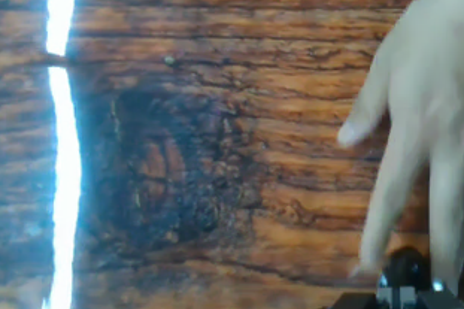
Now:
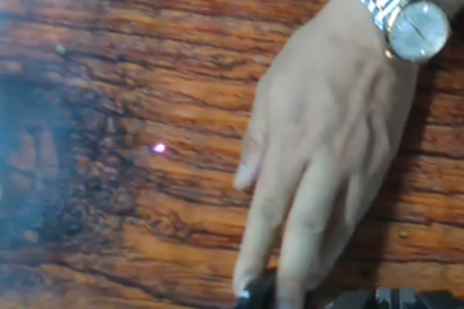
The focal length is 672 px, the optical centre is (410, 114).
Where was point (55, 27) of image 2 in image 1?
[161, 39]
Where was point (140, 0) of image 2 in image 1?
[234, 3]
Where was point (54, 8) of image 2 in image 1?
[157, 21]
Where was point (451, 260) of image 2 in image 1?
out of view
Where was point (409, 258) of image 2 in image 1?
out of view
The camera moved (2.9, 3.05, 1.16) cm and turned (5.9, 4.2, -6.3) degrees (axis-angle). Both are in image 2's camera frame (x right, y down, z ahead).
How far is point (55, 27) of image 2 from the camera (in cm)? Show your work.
Same point in image 1: (161, 39)
Lens distortion: small
With the camera's turn undone = (161, 39) rotated by (-5.9, -4.2, 6.3) degrees = (112, 77)
Parallax in x = 112 − 55 = 57 px
Pixels from centre = 112 − 410 = -298 px
Depth = (focal length × move right − pixels from centre × move ahead) / parallax = (672 × 2.9 − (-298) × 1.16) / 57 = (1948.8 − (-345.68)) / 57 = 2294.48 / 57 = 40.3 cm
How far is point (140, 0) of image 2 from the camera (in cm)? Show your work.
Same point in image 1: (234, 3)
Lens distortion: small
With the camera's turn undone = (234, 3) rotated by (-5.9, -4.2, 6.3) degrees = (193, 50)
Parallax in x = 193 − 140 = 53 px
Pixels from centre = 193 − 410 = -217 px
Depth = (focal length × move right − pixels from centre × move ahead) / parallax = (672 × 2.9 − (-217) × 1.16) / 53 = (1948.8 − (-251.72)) / 53 = 2200.52 / 53 = 41.5 cm
